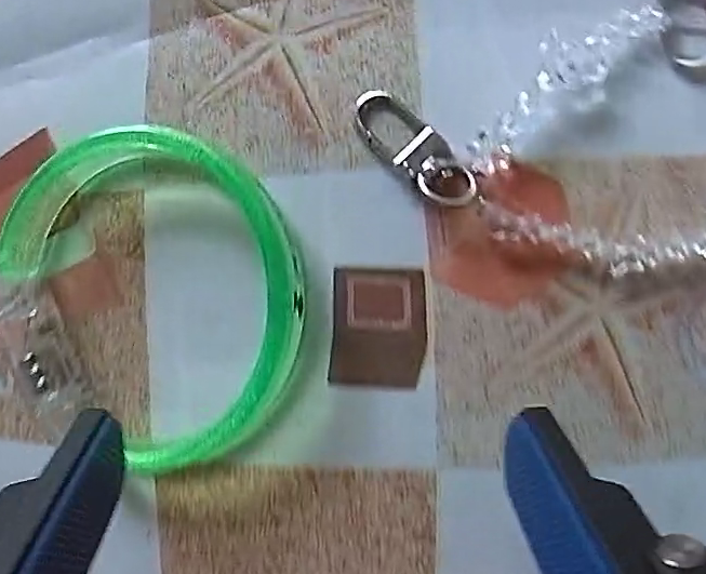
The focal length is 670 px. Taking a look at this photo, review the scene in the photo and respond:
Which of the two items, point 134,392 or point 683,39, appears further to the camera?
point 134,392

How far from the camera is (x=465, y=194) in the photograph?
13.5cm

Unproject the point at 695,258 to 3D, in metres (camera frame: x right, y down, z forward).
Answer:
(0.072, -0.005, 0.126)

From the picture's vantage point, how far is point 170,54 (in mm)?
149

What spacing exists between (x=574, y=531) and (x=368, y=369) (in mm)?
64

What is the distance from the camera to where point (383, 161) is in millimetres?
139

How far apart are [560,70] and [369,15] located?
44mm

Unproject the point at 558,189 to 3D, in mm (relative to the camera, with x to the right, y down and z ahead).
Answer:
(42, -20, 131)

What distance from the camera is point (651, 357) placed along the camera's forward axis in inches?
5.02

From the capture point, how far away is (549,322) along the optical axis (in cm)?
13.2

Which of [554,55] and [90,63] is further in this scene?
[90,63]

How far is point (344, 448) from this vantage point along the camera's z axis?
0.460ft

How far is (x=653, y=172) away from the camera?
0.127 meters

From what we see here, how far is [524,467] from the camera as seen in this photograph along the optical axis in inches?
4.12

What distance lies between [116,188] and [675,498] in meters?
0.146

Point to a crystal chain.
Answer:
(655, 249)

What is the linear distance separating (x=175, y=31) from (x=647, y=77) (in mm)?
110

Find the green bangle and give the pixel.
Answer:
(282, 259)

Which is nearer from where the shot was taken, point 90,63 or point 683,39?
point 683,39
